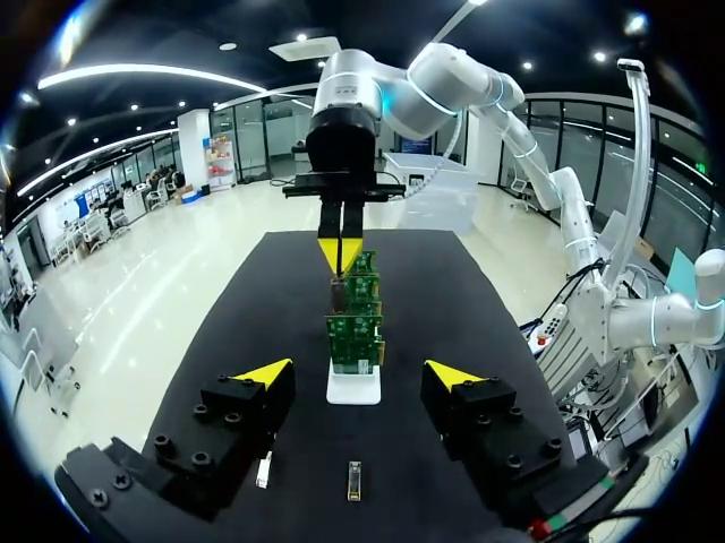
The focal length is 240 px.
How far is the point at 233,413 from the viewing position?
0.063 meters

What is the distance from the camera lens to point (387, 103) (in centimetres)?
28.1

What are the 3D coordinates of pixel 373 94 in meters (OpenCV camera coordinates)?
(0.011, -0.241, 0.250)

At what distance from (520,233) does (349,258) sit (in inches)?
141.95

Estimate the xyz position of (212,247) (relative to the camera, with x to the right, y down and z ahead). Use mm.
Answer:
(-1888, -352, 2510)

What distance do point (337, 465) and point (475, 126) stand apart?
5725mm

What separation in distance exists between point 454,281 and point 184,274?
263.1 cm

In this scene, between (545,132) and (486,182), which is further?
(486,182)

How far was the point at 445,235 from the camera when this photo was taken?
2.686 feet

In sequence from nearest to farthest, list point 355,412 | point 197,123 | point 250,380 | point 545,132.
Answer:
point 250,380 < point 355,412 < point 545,132 < point 197,123

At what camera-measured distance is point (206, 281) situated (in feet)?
6.382

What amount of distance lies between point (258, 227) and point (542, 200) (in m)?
3.103

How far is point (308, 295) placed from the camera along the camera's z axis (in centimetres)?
52.7

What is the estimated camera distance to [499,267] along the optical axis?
7.068 feet

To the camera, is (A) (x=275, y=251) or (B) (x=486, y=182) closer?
(A) (x=275, y=251)

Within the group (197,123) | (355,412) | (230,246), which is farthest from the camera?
(197,123)

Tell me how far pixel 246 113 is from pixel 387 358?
652.5cm

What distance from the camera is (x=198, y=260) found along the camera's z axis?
7.418 feet

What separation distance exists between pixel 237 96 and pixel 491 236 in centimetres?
645.1

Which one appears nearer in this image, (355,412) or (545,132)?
(355,412)

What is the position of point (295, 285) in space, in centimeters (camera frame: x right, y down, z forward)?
(-16.8, 2.4, 55.8)

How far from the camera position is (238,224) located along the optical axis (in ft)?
10.125

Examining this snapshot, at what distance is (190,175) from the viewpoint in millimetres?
4519
